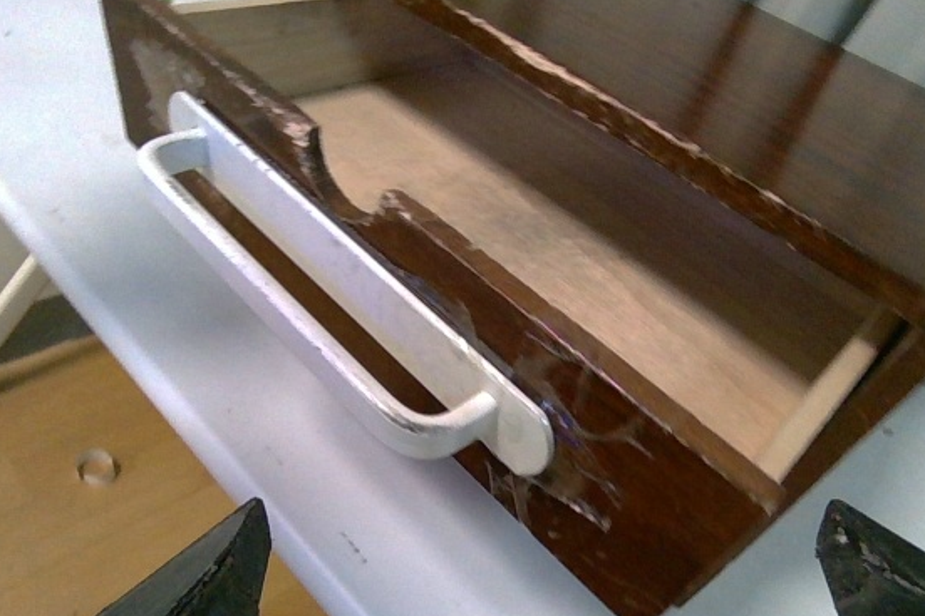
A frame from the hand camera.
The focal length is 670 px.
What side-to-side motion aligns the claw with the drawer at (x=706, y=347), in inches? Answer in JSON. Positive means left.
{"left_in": -3.7}
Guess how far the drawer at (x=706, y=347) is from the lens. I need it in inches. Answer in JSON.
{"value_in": 11.7}
